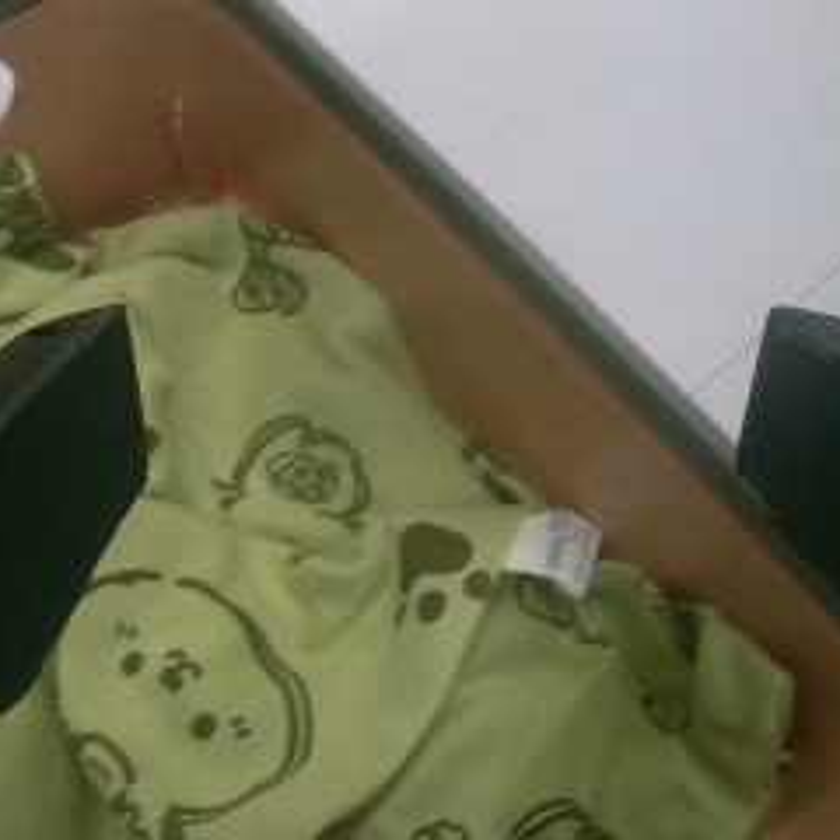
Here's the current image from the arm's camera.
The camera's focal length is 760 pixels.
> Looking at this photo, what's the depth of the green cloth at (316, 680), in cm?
17.5 centimeters from the camera.
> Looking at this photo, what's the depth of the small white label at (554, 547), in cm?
18.1 centimeters from the camera.
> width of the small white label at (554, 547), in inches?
About 0.7 inches, judging by the image.
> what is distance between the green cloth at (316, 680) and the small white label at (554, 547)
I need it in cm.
It comes to 6.4 centimeters.
